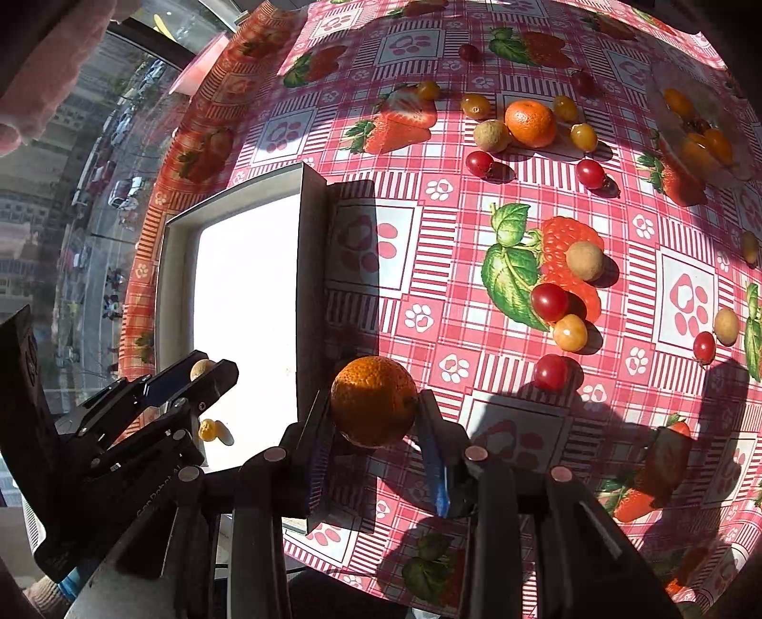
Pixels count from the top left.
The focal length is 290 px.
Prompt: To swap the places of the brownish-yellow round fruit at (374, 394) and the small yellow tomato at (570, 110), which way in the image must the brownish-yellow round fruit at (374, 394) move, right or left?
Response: right

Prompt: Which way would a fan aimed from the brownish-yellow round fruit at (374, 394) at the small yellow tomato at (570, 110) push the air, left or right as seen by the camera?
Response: right

